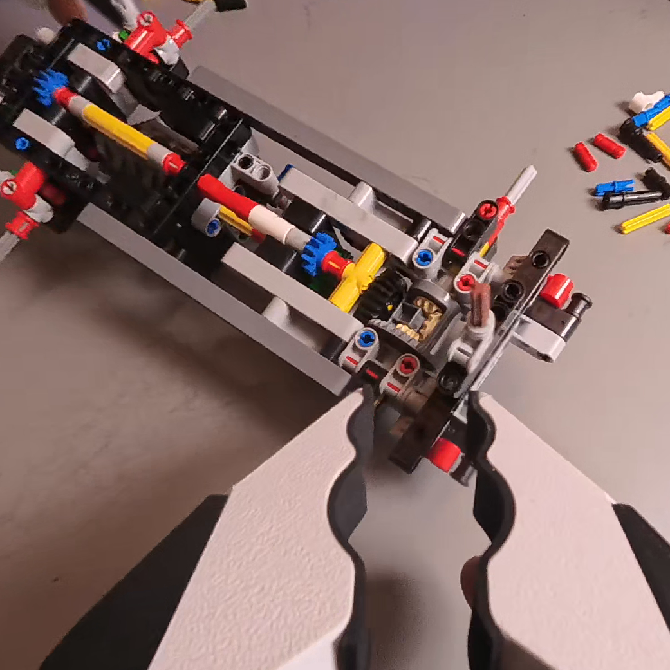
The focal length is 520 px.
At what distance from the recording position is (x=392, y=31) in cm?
32.1

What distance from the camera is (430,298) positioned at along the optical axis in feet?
0.524

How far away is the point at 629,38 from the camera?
0.929 ft

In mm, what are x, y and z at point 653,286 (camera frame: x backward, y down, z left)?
(-201, -19, -132)

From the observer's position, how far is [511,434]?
10.6 cm

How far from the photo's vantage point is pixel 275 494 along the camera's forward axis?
3.69 inches

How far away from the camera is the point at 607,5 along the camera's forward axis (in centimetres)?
30.0

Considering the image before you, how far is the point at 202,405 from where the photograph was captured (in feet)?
0.707

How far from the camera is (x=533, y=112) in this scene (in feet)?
0.879

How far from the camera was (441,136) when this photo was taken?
0.890ft
